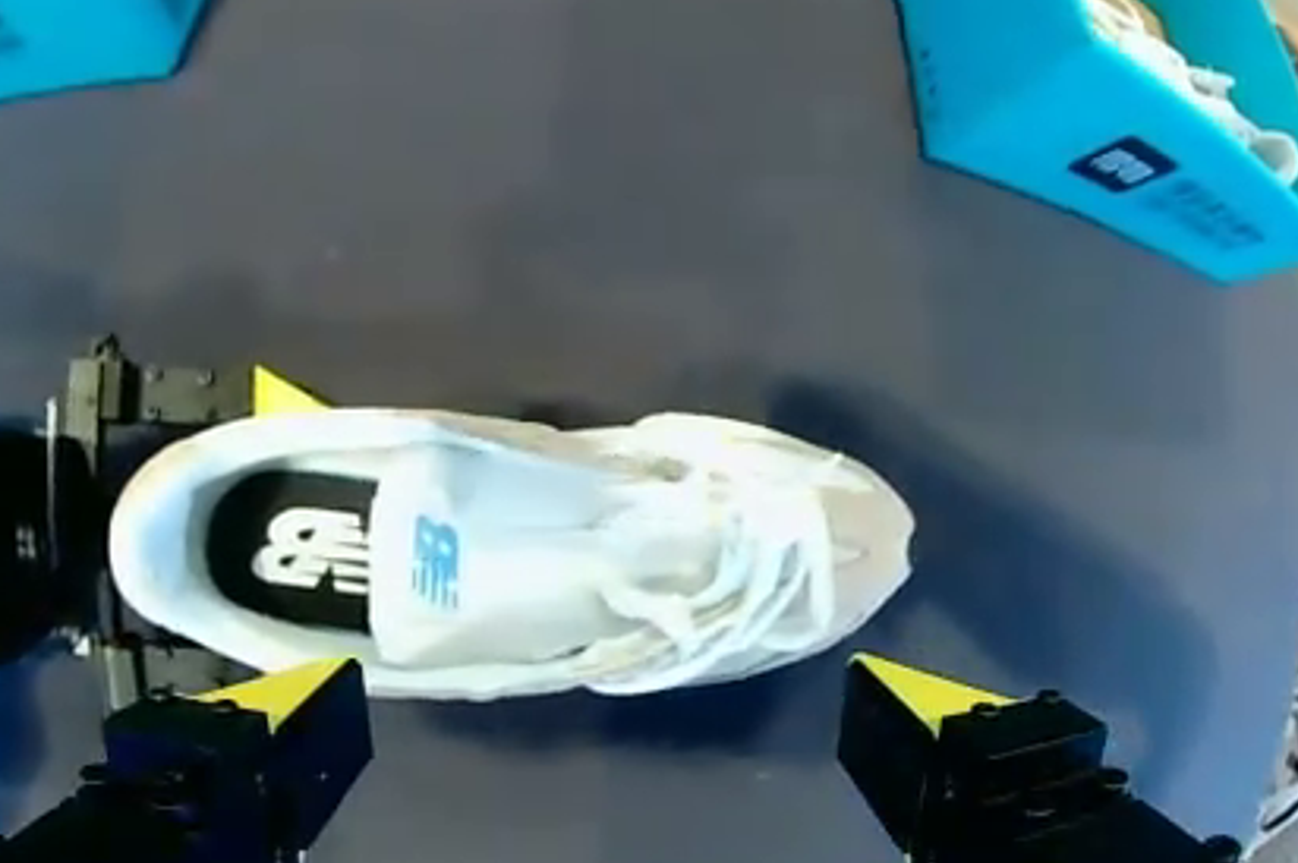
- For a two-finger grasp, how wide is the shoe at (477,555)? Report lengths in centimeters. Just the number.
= 7.7
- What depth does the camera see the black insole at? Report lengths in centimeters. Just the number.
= 21.8
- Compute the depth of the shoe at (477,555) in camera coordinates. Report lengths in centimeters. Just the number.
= 17.8
